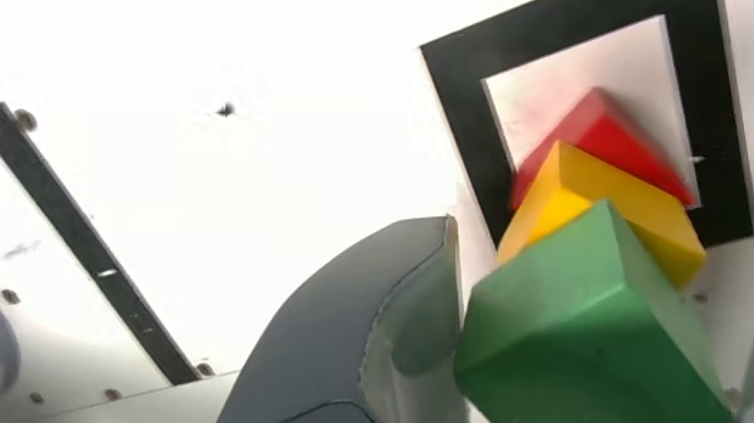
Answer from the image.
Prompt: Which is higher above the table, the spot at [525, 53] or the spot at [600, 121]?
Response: It's the spot at [600, 121].

